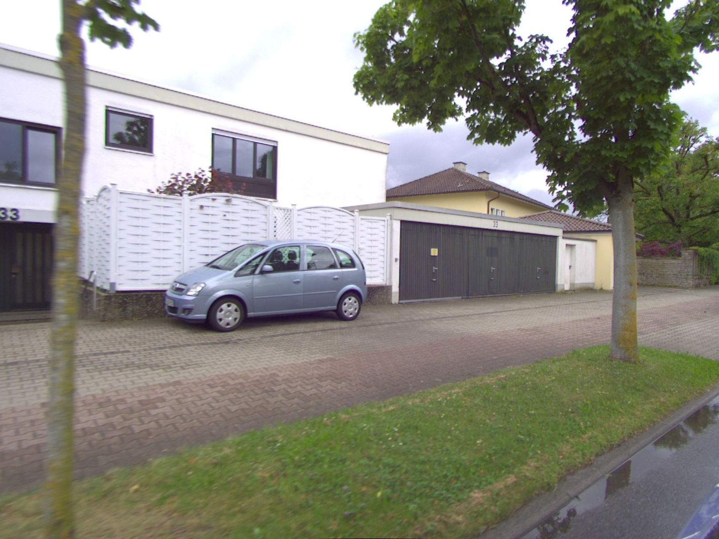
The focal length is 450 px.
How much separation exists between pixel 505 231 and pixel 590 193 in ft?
33.4

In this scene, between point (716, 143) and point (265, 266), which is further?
point (716, 143)

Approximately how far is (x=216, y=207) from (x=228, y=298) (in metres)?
2.65

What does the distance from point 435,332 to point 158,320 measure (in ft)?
16.8

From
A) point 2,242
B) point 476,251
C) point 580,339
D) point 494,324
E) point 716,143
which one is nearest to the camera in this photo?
point 580,339

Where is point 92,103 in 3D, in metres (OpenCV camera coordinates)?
(-1.21, -0.72, 2.05)

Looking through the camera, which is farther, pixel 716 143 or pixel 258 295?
pixel 716 143

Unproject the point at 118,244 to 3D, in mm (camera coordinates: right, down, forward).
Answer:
(-4452, -443, 8385)

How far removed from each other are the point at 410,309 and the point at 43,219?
9.56m

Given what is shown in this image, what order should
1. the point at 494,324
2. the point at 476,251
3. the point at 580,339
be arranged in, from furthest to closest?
the point at 476,251 > the point at 494,324 > the point at 580,339

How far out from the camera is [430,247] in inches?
535

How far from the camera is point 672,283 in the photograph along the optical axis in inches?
964

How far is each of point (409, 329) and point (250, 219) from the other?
4365mm

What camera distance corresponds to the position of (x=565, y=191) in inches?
267

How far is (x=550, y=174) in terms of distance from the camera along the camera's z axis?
662 centimetres

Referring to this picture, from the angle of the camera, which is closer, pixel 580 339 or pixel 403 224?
pixel 580 339

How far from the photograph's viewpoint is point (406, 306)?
1174 cm

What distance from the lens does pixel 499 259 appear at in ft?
52.3

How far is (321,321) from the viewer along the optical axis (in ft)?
29.3

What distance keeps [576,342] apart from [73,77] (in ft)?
25.7

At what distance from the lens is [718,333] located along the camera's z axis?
9194 millimetres

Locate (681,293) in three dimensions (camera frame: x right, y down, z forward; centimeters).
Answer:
(1395, 103, 1890)

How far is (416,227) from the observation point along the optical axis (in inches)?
518
